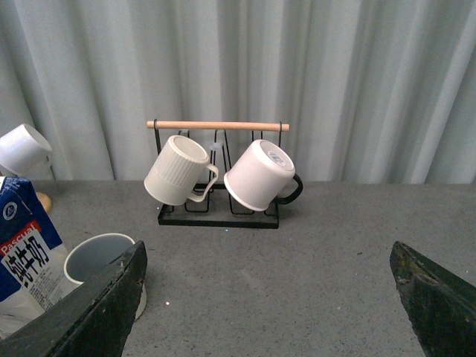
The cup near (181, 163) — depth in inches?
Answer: 18.4 in.
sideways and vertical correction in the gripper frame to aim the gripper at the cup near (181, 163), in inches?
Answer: Left: 3.9 in; down: 5.5 in.
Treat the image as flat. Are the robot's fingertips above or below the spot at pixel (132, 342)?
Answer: Above.
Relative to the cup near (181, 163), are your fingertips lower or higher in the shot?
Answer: Lower.
